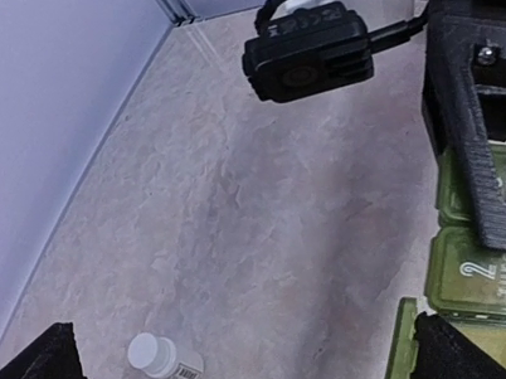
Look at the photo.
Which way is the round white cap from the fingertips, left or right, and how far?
Estimate: 2.8 in left.
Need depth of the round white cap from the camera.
11.3 in from the camera.
